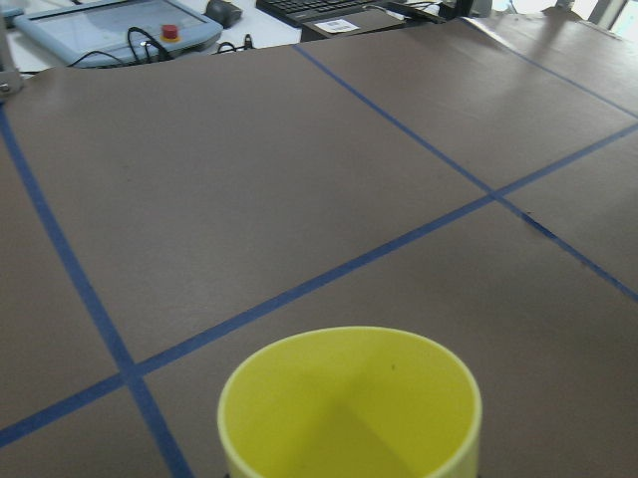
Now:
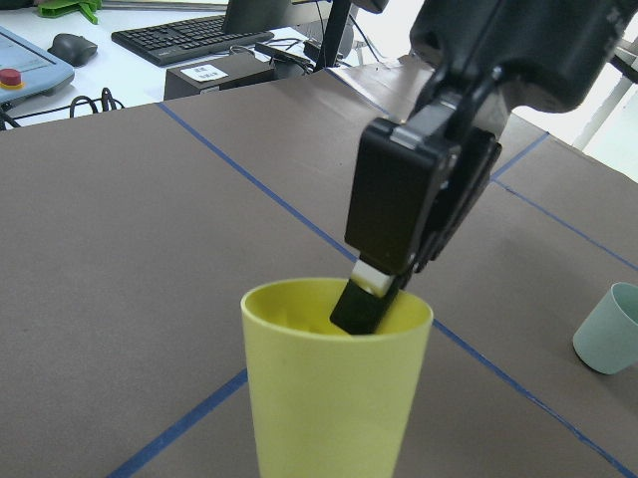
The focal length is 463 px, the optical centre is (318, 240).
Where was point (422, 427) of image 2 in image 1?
hidden
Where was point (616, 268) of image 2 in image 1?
out of view
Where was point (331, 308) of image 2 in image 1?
moved
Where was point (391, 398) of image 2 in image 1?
moved
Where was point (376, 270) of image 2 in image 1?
moved
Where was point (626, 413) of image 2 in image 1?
out of view
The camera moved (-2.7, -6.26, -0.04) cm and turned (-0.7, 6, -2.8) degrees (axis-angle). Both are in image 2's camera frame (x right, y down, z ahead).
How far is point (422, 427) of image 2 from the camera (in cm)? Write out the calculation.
In image 1: hidden, so can't triangulate
Estimated depth ≈ 39.9 cm
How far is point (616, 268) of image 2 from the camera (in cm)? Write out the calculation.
In image 1: out of view, so can't triangulate
Estimated depth ≈ 71.1 cm
